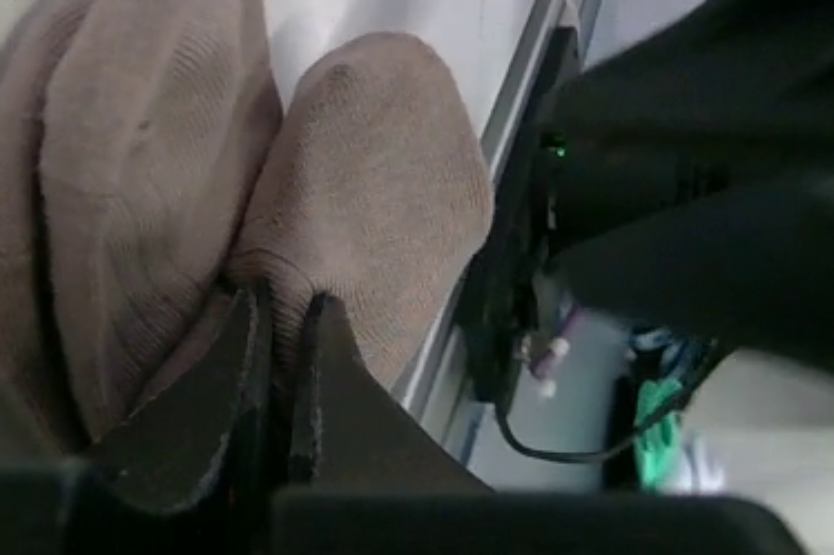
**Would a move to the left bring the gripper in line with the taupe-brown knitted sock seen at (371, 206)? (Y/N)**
N

